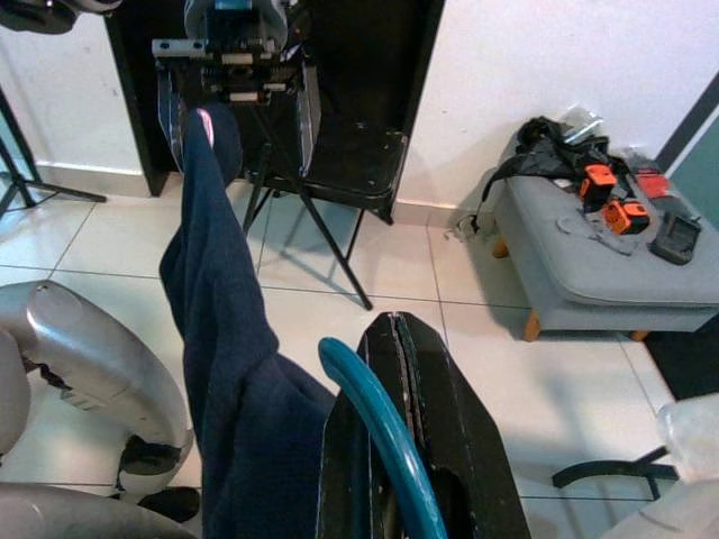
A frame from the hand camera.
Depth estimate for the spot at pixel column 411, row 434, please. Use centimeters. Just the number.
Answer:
6.8
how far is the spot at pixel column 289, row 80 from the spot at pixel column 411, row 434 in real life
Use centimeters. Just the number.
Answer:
29.4
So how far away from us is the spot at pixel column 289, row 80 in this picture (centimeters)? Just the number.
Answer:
31.4
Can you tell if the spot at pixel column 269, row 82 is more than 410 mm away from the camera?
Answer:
Nope
